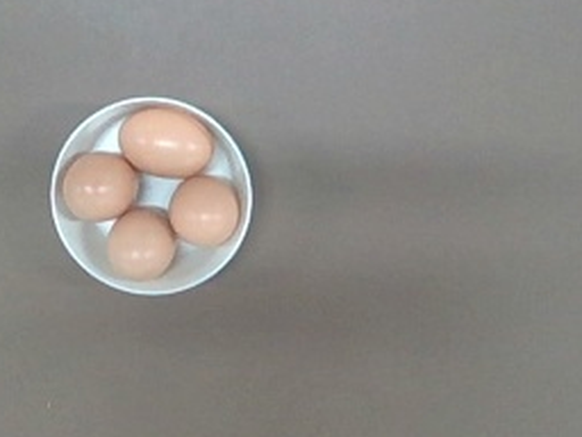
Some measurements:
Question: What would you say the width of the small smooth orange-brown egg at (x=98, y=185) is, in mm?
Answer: 44

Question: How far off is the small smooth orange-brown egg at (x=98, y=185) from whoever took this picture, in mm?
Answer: 517

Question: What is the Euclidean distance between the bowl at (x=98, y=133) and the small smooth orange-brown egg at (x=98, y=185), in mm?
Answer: 42

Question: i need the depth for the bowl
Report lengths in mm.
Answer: 545

